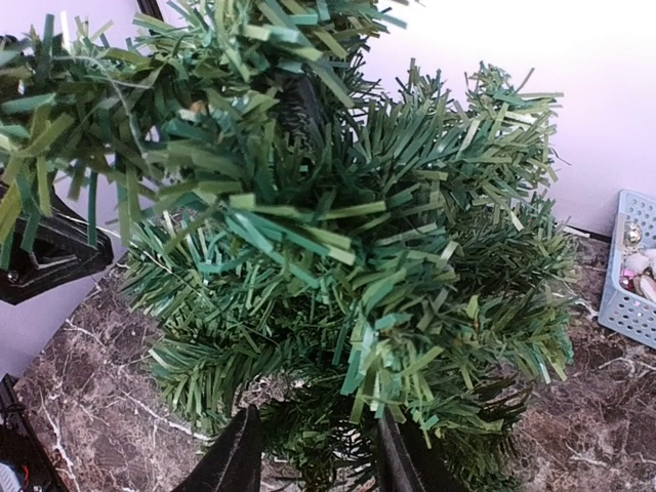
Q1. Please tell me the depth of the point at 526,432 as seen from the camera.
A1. 29.6cm

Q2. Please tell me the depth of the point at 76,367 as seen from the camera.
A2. 48.1cm

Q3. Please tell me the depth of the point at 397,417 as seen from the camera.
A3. 8.3cm

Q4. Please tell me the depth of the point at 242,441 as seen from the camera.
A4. 7.7cm

